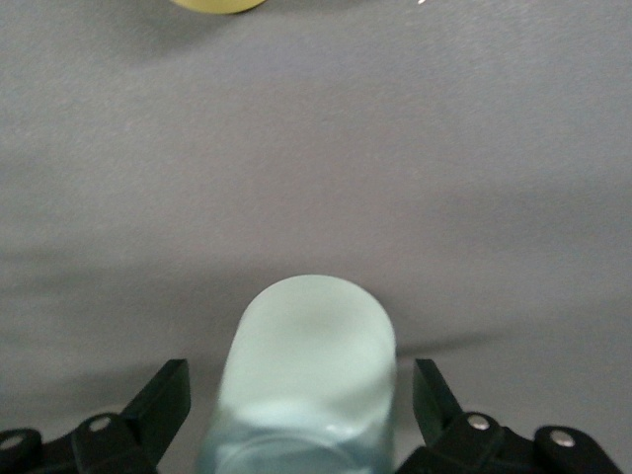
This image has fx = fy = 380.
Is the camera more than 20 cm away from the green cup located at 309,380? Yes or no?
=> No.
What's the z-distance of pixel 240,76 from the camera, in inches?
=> Approximately 6.2 in.
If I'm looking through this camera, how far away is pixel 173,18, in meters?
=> 0.155 m, roughly.
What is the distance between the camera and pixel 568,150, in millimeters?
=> About 160 mm from the camera.
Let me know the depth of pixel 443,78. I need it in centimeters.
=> Close to 15.6 cm.
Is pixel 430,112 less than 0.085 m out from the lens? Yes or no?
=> No.
